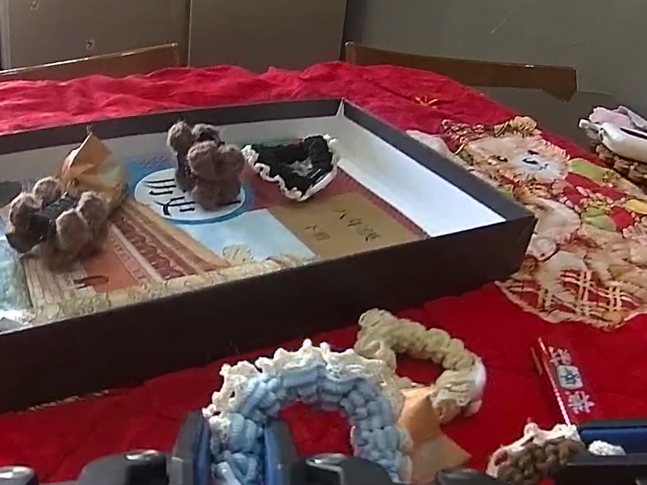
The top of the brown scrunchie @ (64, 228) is 3.6 centimetres above the tabletop.
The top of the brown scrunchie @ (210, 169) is 4.4 centimetres above the tabletop.
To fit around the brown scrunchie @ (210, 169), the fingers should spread 6.1 centimetres.
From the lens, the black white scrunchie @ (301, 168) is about 39.7 centimetres away.
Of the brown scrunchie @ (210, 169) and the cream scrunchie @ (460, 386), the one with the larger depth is the brown scrunchie.
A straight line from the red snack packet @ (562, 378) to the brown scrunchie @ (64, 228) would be 25.5 centimetres long.
